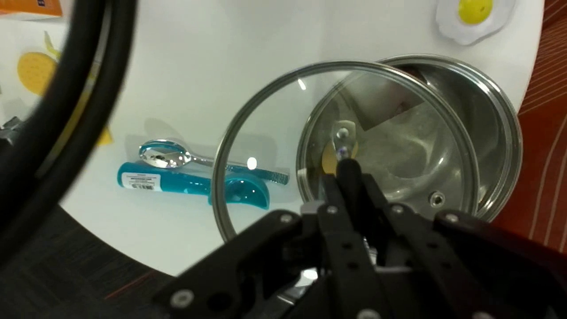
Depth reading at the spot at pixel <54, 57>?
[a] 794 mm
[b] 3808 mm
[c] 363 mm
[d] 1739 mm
c
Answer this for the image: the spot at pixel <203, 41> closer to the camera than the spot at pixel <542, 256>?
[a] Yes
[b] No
b
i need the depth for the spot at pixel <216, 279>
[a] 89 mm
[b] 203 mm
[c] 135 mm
a
